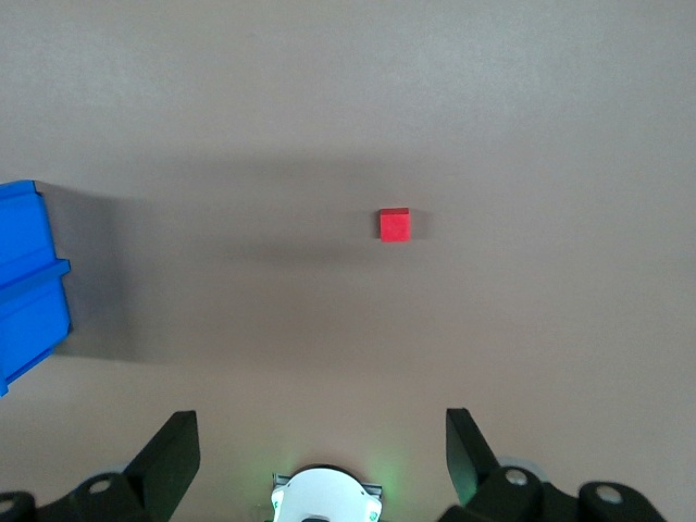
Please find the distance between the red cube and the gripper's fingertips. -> 37.4 cm.
